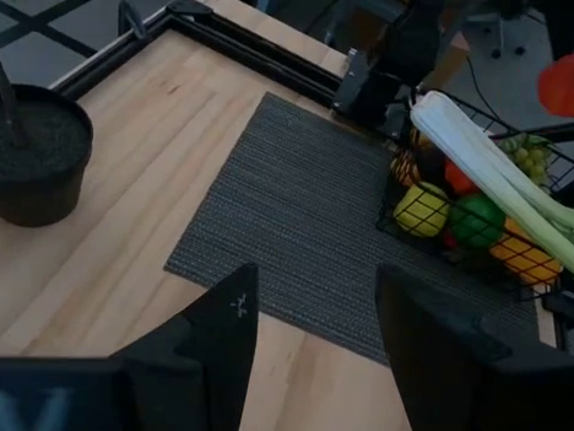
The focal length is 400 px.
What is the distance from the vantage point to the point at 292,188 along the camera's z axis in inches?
21.61

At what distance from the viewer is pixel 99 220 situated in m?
0.433

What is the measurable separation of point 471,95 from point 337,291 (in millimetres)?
2702

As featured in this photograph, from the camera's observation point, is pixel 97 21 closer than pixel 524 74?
Yes

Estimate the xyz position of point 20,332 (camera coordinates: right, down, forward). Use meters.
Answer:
(-0.236, 0.103, 0.347)

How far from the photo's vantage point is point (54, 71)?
5.666 feet

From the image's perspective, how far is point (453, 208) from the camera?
1.650 ft

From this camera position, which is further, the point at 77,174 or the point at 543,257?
the point at 543,257

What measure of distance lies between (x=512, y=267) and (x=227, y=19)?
615 millimetres

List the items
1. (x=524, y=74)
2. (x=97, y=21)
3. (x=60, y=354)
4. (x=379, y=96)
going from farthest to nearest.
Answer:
(x=524, y=74) > (x=97, y=21) > (x=379, y=96) > (x=60, y=354)

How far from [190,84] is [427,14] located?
0.355 m

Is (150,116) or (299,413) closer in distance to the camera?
(299,413)

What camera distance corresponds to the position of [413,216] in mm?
528

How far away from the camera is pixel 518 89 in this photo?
2930 millimetres

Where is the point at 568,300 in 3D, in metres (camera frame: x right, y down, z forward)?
(0.423, 0.127, 0.589)

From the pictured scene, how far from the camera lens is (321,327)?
44.5 centimetres

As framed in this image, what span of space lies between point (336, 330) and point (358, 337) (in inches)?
1.09

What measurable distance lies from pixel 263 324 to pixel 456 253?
0.294 metres

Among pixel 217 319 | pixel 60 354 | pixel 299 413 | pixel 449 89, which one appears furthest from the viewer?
pixel 449 89

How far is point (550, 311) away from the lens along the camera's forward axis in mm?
574

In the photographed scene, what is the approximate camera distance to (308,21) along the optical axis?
264.4 centimetres

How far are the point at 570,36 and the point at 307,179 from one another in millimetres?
336

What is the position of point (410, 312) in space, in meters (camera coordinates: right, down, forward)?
(0.026, 0.021, 0.085)
